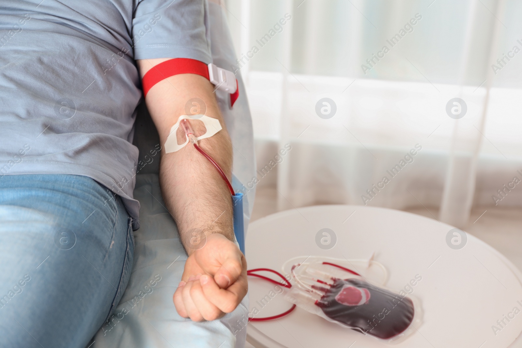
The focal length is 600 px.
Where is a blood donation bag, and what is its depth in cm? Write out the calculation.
Position in the image: (353, 296)
Endpoints: (283, 268), (420, 323)
Size in the image = √((420 - 283)² + (323 - 268)²) = 148 px
Physical size ≈ 19.0 cm
Distance = focal length × physical size / size in the image = 600 × 19.0 / 148 = 77.0 cm
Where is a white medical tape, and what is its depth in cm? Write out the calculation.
Position in the image: (206, 121)
Endpoints: (165, 143), (218, 119)
Size in the image = √((218 - 165)² + (143 - 119)²) = 58 px
Physical size ≈ 7.2 cm
Distance = focal length × physical size / size in the image = 600 × 7.2 / 58 = 74.5 cm
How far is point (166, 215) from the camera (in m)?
0.716
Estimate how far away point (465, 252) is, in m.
0.845
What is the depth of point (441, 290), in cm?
78.5
